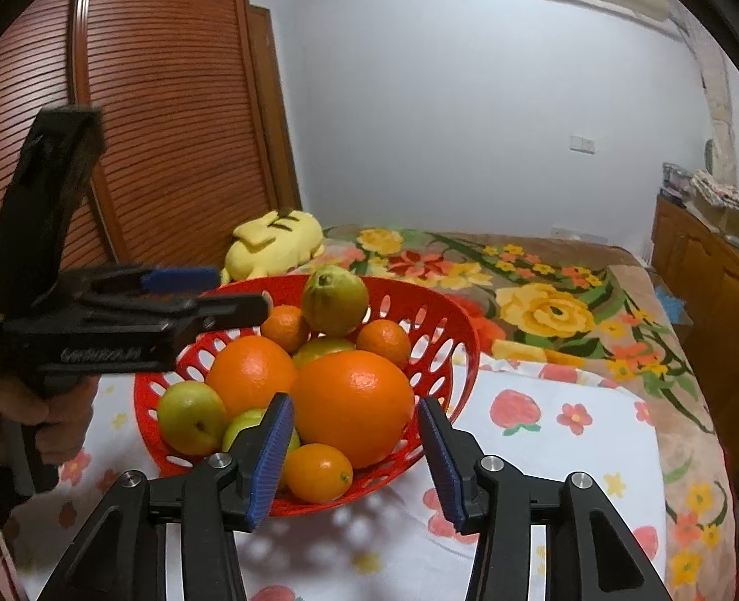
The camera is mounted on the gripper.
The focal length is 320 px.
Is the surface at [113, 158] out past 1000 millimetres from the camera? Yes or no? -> No.
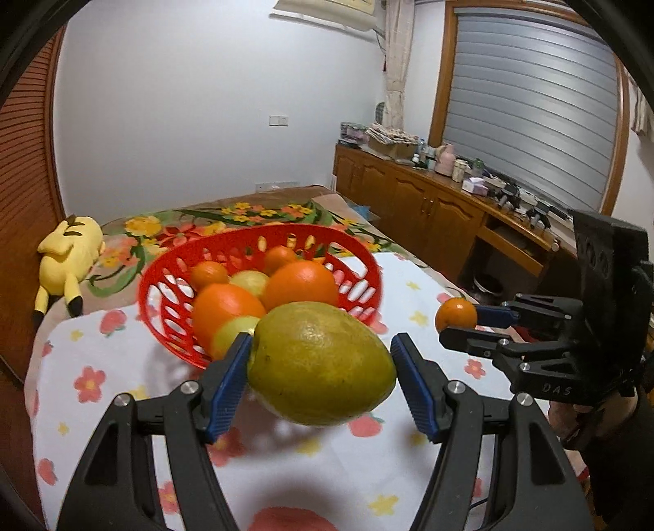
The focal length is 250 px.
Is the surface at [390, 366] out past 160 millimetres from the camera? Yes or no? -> No.
